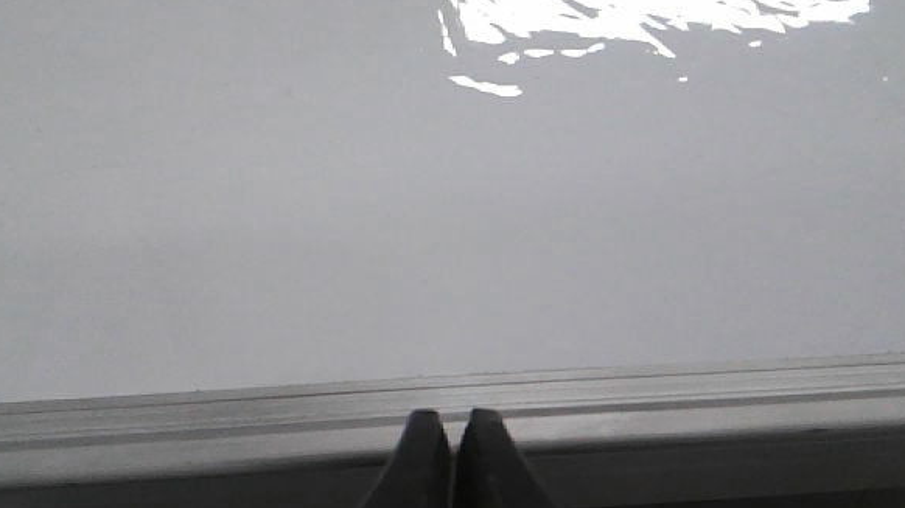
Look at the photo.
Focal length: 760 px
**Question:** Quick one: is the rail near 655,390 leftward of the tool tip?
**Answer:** no

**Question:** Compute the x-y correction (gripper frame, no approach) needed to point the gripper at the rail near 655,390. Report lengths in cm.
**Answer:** right 5.1, down 2.7

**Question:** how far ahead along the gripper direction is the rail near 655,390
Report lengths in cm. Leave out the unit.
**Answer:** 6.7

